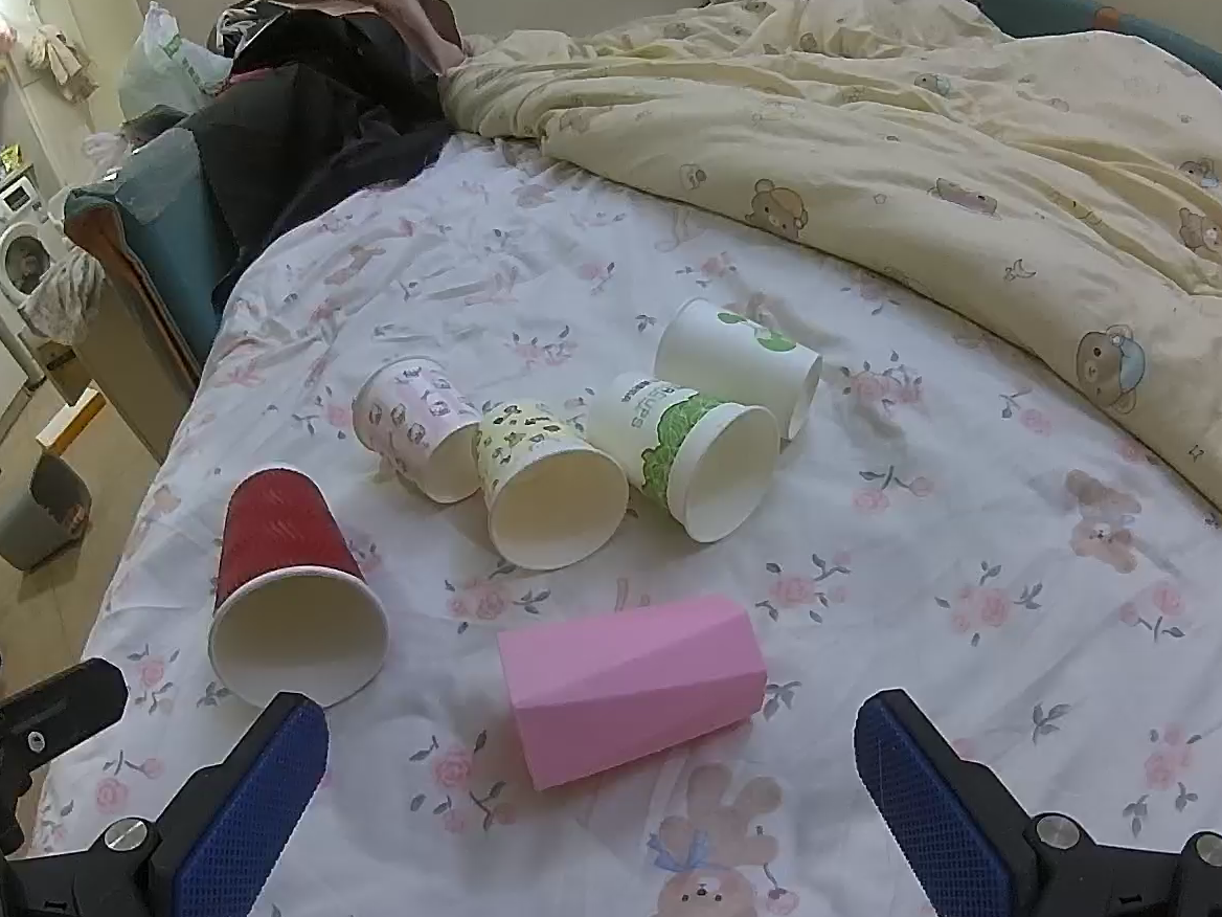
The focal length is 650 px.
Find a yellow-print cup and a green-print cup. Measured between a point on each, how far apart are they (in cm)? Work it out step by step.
Yellow-print cup: at (549, 494), depth ≈ 29.9 cm
Green-print cup: at (701, 463), depth ≈ 28.1 cm
Gap across the image ≈ 6.9 cm
Depth gap = 29.9 - 28.1 = 1.8 cm
Distance = sqrt(gap across the image^2 + depth gap^2) = sqrt(6.9^2 + 1.8^2) = 7.1 cm
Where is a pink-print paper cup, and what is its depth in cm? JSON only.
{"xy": [419, 426], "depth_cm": 33.5}
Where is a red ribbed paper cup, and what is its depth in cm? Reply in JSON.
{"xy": [288, 573], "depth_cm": 24.8}
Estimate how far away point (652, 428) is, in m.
0.301
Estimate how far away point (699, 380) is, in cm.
33.6
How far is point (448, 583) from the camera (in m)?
0.330
